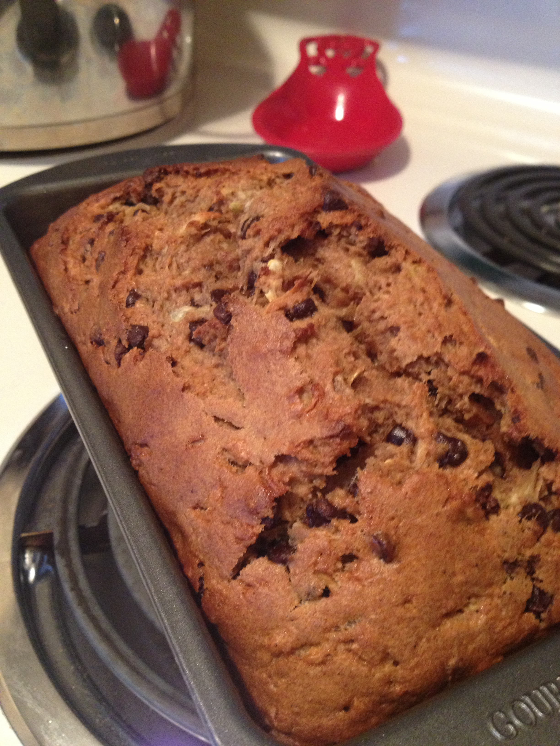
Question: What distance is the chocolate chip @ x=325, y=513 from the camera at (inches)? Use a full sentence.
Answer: The distance from the camera to the chocolate chip @ x=325, y=513 is 9.7 in.

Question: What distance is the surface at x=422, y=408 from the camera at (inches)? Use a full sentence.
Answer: The distance from the camera to the surface at x=422, y=408 is 10.0 in.

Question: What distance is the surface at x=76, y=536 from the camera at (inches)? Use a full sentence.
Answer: The distance from the camera to the surface at x=76, y=536 is 11.1 in.

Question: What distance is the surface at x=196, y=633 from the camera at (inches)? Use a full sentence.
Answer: The distance from the camera to the surface at x=196, y=633 is 9.1 in.

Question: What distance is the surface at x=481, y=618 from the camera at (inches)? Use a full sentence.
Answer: The distance from the camera to the surface at x=481, y=618 is 9.5 in.

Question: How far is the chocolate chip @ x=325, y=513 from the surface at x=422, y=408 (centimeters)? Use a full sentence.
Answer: The straight-line distance between the chocolate chip @ x=325, y=513 and the surface at x=422, y=408 is 4.3 cm.

